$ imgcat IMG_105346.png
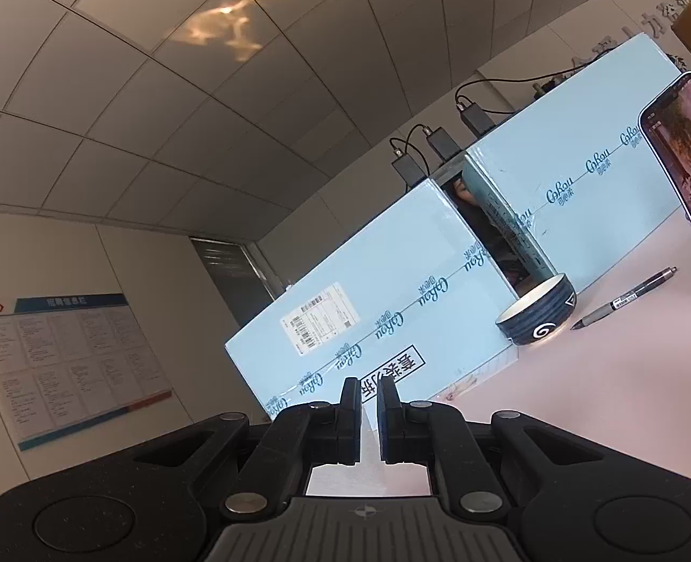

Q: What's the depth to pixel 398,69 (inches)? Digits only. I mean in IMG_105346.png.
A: 130.5
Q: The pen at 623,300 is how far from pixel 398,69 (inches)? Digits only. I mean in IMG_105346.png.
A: 140.8
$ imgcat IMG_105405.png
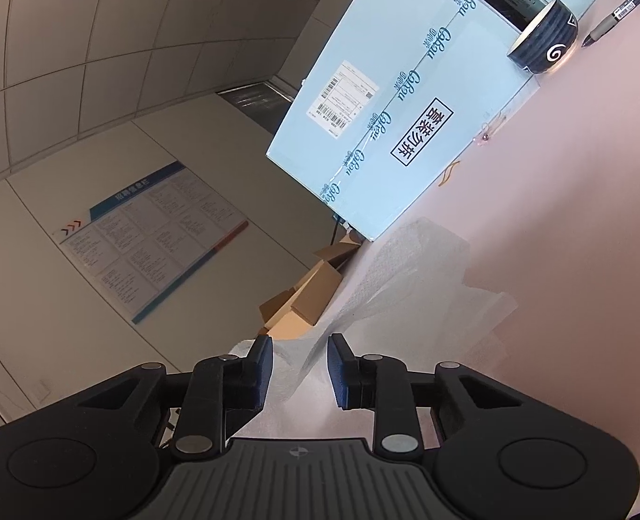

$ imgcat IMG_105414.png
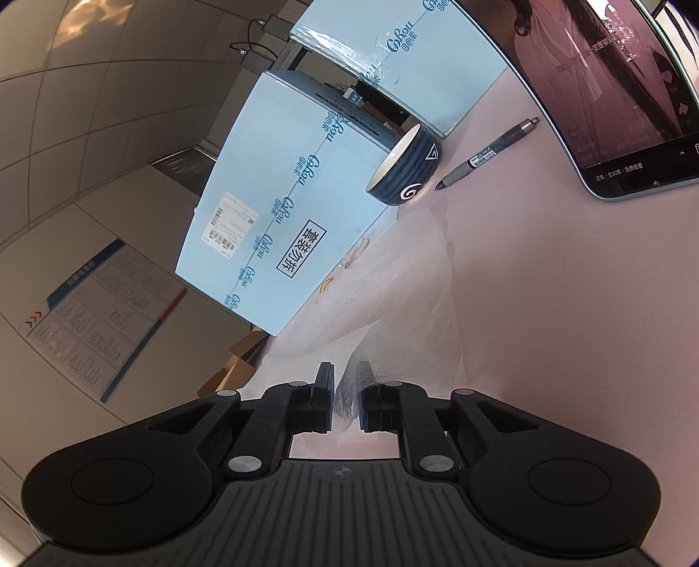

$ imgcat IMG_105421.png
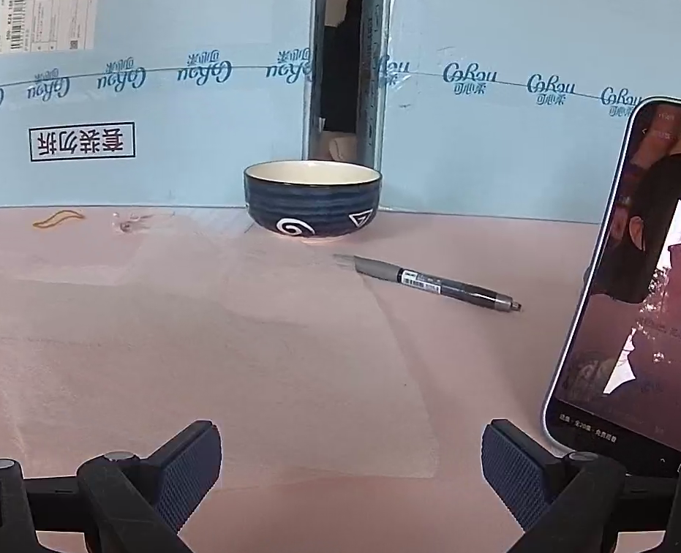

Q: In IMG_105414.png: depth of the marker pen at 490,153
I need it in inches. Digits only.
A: 9.5
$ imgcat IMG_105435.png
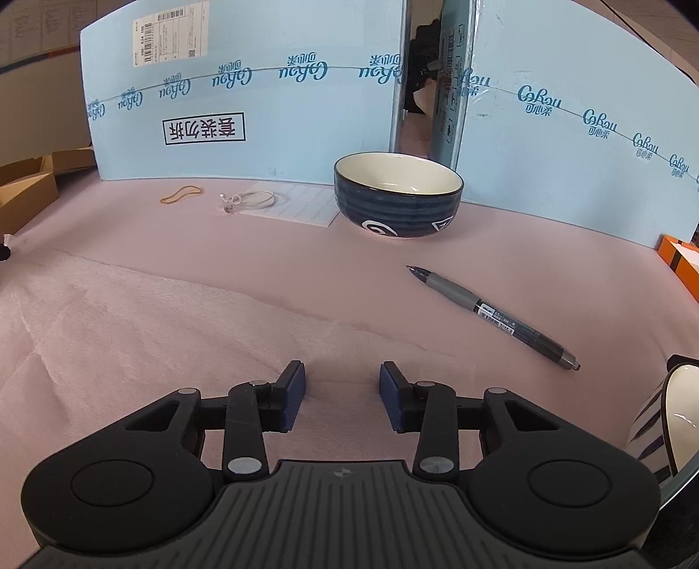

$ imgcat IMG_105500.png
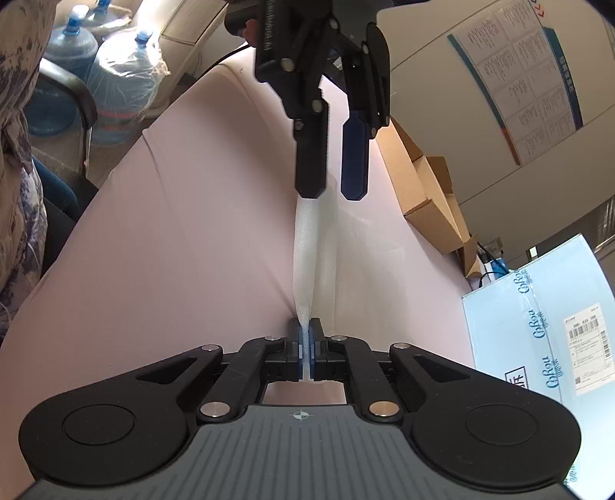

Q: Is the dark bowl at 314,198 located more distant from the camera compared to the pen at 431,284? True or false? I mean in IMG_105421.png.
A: True.
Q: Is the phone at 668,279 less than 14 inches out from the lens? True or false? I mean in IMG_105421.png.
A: True.
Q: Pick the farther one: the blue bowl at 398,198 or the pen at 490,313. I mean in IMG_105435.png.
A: blue bowl
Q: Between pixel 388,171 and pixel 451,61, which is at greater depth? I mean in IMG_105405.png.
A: pixel 388,171
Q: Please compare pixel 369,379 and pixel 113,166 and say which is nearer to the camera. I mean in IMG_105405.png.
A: pixel 369,379
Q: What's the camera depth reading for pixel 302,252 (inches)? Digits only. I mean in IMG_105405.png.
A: 104.6
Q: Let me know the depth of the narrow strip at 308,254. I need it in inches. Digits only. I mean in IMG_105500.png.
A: 7.0
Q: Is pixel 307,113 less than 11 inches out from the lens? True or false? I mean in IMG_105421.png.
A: False.
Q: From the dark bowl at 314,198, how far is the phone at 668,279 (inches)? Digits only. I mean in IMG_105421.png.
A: 10.7
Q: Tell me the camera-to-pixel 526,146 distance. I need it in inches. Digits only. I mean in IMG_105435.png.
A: 11.5
